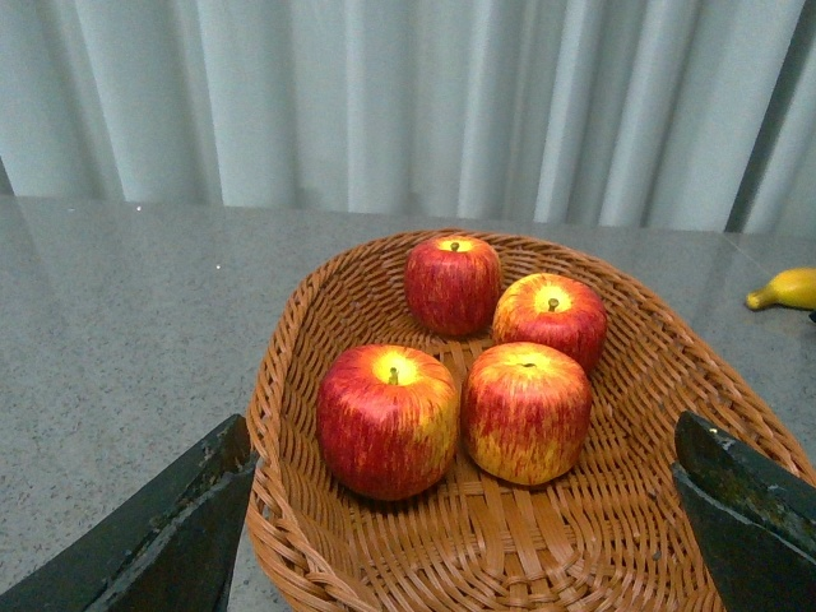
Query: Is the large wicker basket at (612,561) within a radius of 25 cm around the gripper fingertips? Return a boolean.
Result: True
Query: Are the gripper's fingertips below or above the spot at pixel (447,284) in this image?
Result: Below
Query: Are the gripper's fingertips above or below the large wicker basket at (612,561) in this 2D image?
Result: Above
